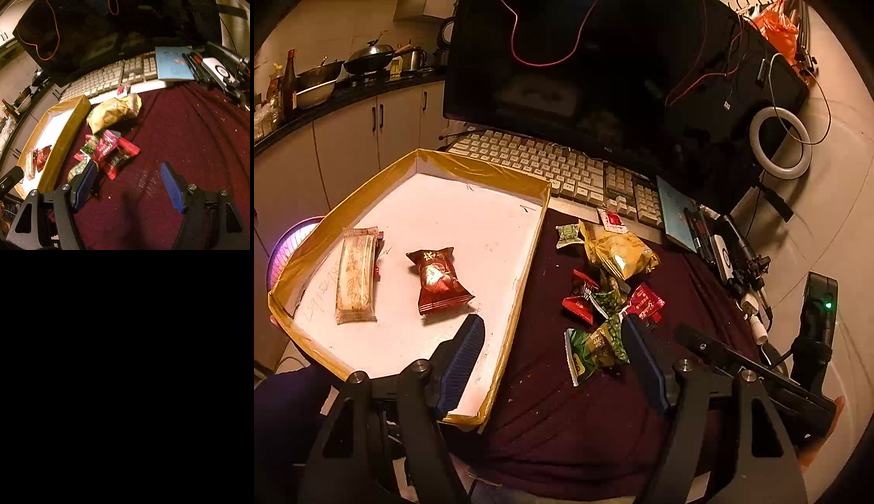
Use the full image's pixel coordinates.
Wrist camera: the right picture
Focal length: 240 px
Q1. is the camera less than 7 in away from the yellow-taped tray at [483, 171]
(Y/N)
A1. N

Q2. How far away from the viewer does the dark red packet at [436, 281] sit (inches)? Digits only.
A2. 7.2

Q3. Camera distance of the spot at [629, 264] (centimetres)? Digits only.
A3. 25.1

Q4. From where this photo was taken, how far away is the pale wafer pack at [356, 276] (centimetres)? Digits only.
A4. 16.2

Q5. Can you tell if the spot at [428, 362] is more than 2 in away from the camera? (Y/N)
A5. Y

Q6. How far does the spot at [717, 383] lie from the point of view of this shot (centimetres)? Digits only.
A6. 6.5

